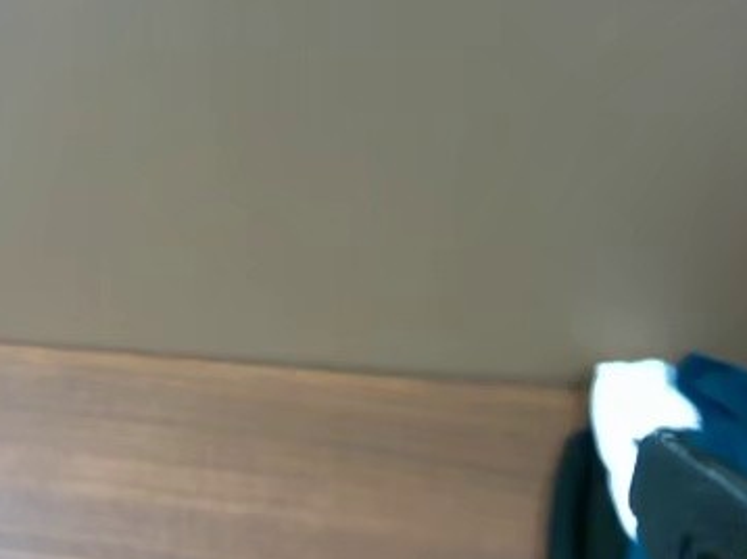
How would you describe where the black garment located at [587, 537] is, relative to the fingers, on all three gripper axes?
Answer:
Right 6.9 in; down 12.2 in; forward 9.9 in.
